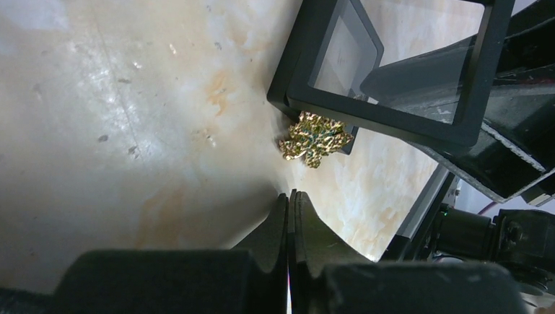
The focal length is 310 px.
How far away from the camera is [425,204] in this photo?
378 millimetres

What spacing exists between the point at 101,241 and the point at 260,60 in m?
0.084

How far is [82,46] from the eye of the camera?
0.079 metres

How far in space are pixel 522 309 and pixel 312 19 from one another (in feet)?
0.408

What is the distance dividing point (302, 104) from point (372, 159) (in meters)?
0.125

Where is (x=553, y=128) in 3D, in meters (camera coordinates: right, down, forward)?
(0.125, -0.013, 0.133)

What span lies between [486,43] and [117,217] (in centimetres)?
13.7

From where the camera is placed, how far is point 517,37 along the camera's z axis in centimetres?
13.2

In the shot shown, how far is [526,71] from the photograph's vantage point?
12.3 cm

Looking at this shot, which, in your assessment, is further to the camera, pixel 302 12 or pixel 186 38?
pixel 302 12

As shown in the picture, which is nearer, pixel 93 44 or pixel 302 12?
pixel 93 44

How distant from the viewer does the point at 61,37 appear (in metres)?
0.076

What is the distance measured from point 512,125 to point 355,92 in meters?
0.076

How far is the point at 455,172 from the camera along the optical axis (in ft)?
0.477

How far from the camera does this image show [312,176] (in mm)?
170

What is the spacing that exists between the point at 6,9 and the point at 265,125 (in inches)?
3.40

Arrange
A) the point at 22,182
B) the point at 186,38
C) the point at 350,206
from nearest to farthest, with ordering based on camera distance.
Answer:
the point at 22,182
the point at 186,38
the point at 350,206

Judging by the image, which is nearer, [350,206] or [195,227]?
[195,227]

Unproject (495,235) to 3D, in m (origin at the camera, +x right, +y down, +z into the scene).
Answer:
(0.255, 0.092, 0.348)

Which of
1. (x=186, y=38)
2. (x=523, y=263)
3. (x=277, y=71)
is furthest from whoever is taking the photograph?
(x=523, y=263)

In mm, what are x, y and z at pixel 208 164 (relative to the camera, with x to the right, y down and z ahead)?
(-25, 3, 115)

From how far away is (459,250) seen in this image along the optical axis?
368 millimetres

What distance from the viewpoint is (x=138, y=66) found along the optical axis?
0.090 meters
